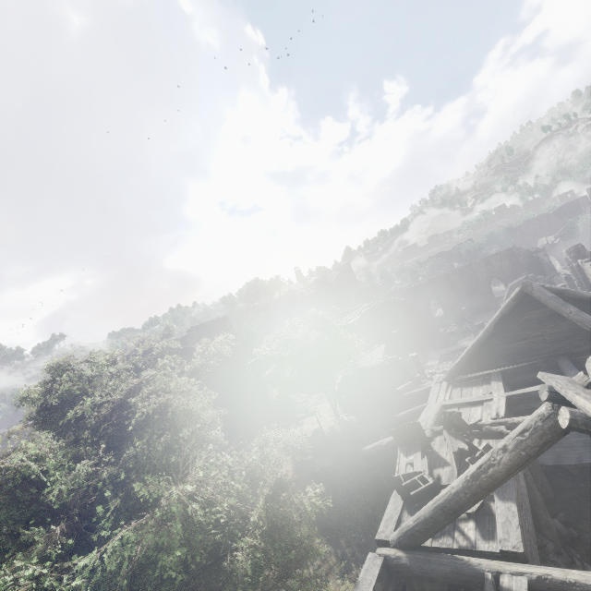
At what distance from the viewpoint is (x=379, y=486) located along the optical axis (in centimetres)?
1141

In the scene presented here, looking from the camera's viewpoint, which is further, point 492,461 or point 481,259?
point 481,259

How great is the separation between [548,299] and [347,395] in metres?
13.6

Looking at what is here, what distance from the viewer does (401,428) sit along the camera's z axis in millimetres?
9594

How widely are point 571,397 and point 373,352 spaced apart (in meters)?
23.3

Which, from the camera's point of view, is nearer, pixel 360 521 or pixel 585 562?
pixel 585 562

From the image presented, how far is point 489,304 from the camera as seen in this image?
41031 millimetres

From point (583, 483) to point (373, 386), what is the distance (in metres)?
10.6

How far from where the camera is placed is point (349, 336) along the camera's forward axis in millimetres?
21016

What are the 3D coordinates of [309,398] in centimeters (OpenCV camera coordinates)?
(151, 1083, 3109)

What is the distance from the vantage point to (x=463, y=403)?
11281 millimetres

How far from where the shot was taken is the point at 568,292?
11078 millimetres

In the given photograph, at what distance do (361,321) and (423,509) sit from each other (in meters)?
27.7

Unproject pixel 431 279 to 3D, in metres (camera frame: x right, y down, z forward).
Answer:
(20.30, -2.41, 44.03)

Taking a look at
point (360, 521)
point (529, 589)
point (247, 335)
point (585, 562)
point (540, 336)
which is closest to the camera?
point (529, 589)

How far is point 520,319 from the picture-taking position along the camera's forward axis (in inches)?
478

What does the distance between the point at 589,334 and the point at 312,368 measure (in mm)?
13125

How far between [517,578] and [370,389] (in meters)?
15.4

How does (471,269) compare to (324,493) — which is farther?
(471,269)

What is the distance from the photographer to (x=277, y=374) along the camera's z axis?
58.1ft

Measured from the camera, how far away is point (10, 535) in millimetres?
5160

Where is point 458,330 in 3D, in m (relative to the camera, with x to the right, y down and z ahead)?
(18.93, 4.02, 34.31)

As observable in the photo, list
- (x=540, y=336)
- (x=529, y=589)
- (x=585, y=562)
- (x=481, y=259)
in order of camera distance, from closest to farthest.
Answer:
(x=529, y=589) < (x=585, y=562) < (x=540, y=336) < (x=481, y=259)
